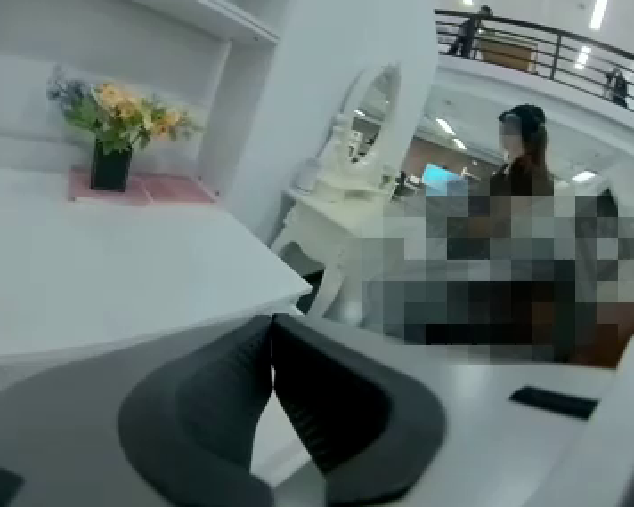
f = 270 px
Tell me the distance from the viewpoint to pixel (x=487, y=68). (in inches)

Roughly 129.7 in from the viewpoint.

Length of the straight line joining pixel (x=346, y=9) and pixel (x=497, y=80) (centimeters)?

Roughly 381.7 cm.

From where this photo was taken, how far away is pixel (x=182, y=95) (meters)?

It's about 0.674 m away.

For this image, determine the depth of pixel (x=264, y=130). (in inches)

39.4 in.

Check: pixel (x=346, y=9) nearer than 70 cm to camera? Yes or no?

No

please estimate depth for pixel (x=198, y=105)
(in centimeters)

Approximately 73.6 cm.

